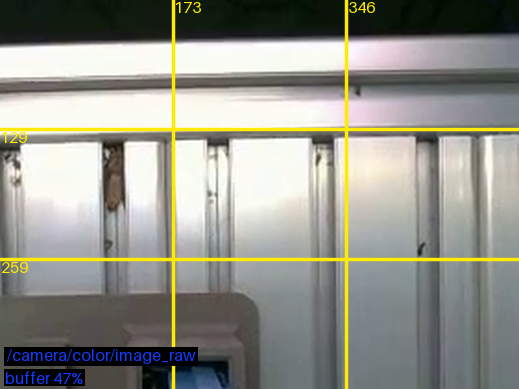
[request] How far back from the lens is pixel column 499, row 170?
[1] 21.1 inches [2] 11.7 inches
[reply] [2]
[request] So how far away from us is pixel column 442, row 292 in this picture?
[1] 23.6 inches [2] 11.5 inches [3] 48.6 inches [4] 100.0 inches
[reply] [2]
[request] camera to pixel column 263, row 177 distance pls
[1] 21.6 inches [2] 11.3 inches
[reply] [2]
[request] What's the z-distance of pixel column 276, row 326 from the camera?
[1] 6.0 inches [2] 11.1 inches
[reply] [2]
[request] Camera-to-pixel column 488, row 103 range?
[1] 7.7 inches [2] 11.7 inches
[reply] [2]
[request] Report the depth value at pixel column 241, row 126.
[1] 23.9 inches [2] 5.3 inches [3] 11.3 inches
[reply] [3]
